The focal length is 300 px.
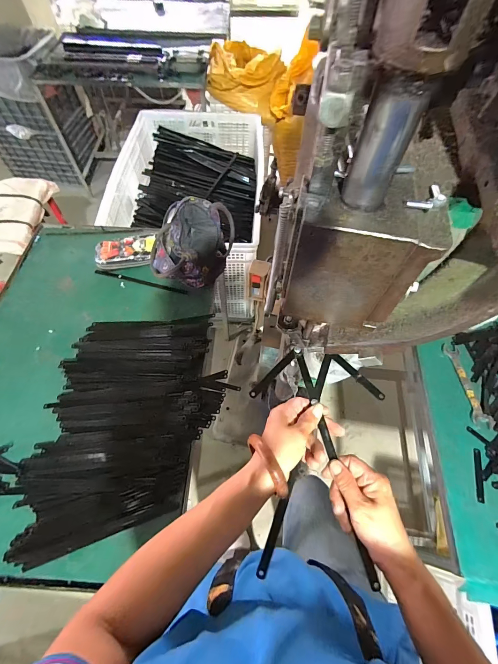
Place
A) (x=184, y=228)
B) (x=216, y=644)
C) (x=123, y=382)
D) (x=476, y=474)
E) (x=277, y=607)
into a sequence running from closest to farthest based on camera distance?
1. (x=216, y=644)
2. (x=277, y=607)
3. (x=476, y=474)
4. (x=123, y=382)
5. (x=184, y=228)

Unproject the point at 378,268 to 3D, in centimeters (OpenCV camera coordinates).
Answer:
(9.8, -4.8, 22.5)

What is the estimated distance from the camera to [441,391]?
27.00 inches

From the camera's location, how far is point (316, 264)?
23.7cm

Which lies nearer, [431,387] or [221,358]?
[431,387]

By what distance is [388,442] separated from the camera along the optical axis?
4.770 ft

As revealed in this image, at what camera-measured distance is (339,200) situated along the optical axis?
8.47 inches

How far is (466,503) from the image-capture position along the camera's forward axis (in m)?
0.58

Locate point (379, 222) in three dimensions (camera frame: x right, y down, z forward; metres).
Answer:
(0.090, -0.075, 0.205)

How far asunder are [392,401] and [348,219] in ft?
5.06

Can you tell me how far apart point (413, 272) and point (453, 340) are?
2.225ft

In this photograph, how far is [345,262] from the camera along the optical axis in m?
0.23

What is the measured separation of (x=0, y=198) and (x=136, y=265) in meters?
0.93

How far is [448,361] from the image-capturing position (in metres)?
0.73

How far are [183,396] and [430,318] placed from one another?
22.99 inches

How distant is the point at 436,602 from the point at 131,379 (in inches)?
27.48

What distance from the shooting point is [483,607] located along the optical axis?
66.1cm

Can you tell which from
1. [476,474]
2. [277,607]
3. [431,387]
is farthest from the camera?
[431,387]

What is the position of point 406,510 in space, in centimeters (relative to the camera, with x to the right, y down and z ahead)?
(71.2, 80.8, 134.5)

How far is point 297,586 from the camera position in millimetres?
382

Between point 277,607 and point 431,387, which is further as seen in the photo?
point 431,387

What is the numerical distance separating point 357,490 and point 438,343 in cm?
55.4

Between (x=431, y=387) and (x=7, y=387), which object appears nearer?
(x=431, y=387)
